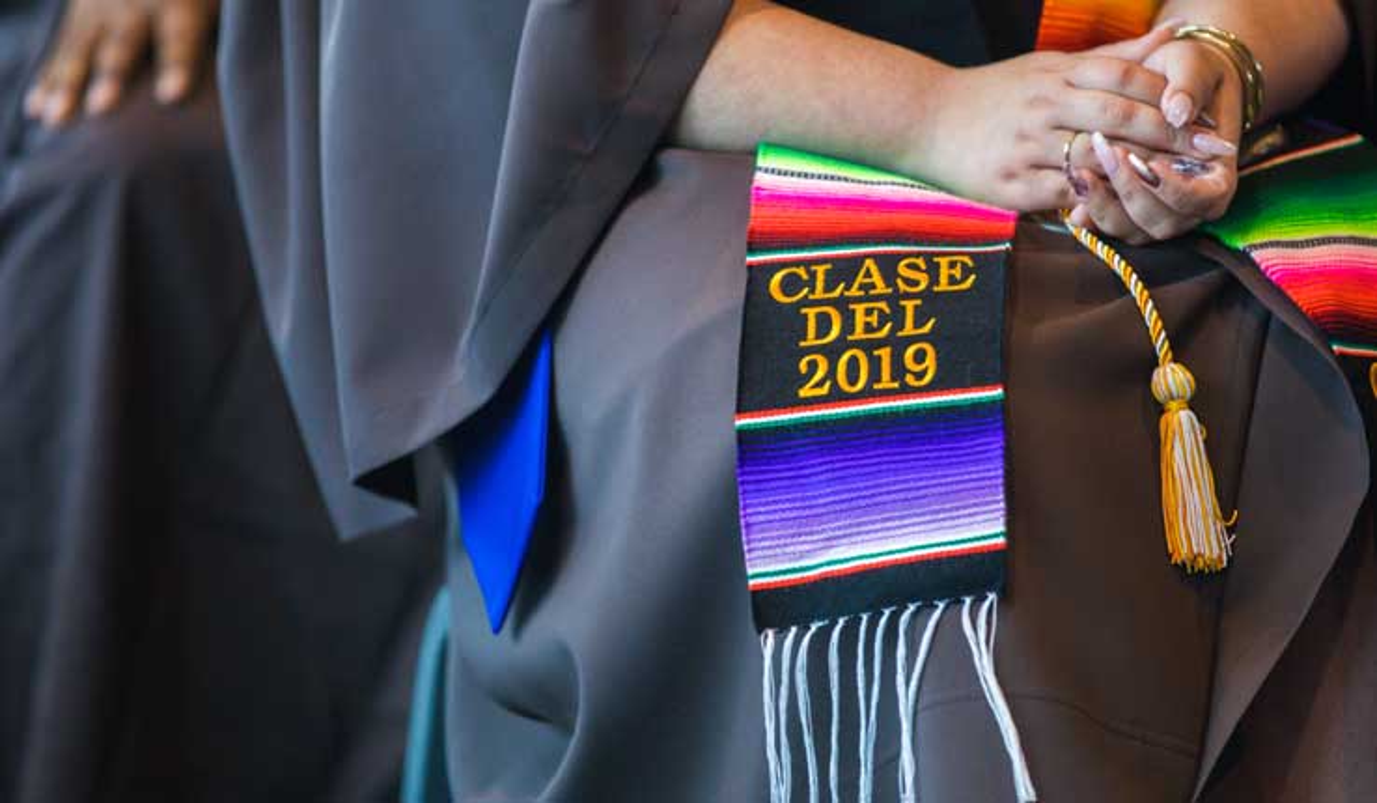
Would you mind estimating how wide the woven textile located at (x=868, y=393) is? 12.3cm
